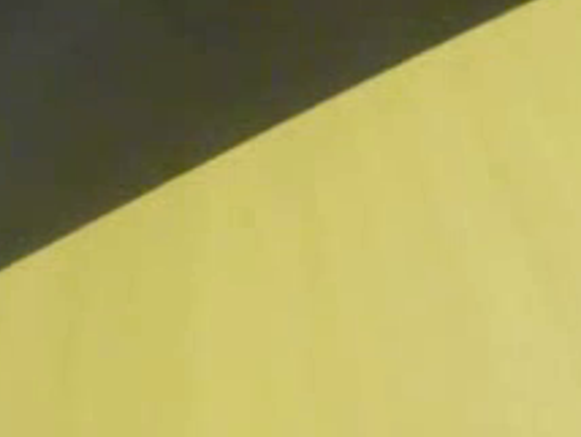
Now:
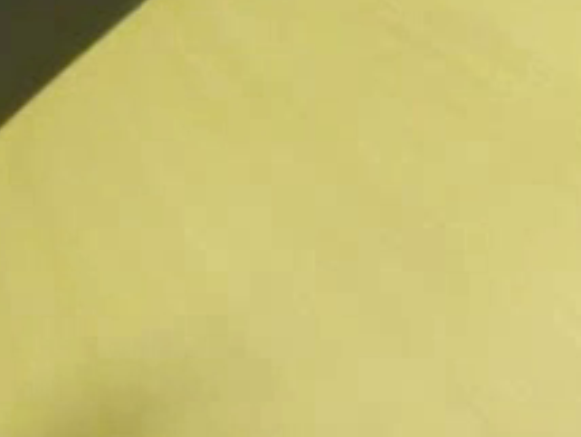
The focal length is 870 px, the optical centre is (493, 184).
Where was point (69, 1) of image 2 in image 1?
out of view
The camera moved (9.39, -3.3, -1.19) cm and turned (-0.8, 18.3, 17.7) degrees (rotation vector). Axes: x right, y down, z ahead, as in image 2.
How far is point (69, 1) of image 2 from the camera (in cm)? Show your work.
Same point in image 1: out of view, so can't triangulate
Depth by eye ≈ 56.7 cm
